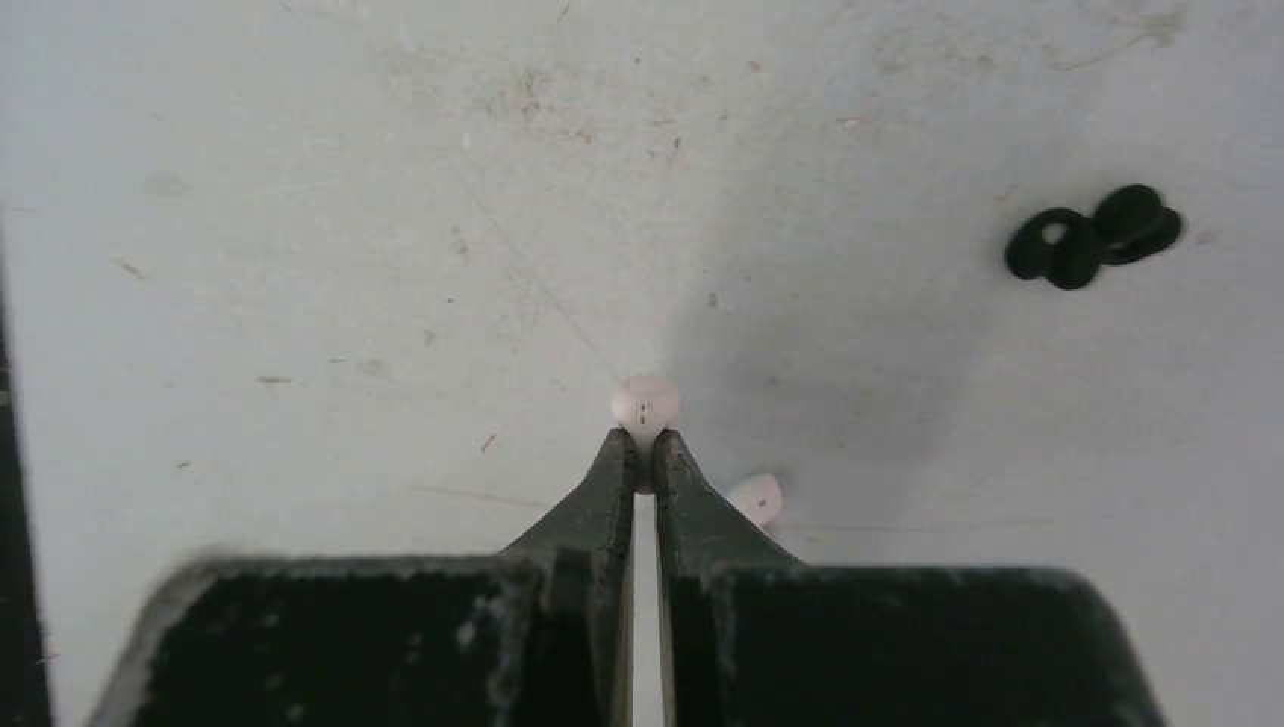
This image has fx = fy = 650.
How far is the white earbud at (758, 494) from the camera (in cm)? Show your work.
Physical size ≈ 1.6 cm
Edge pixels: (743, 480), (778, 514)
Size in pixels = √((778 - 743)² + (514 - 480)²) = 49 px
Distance = focal length × physical size / size in pixels = 650 × 1.6 / 49 = 21.2 cm
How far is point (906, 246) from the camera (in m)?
0.186
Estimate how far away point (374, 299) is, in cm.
16.5
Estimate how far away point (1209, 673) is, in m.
0.319
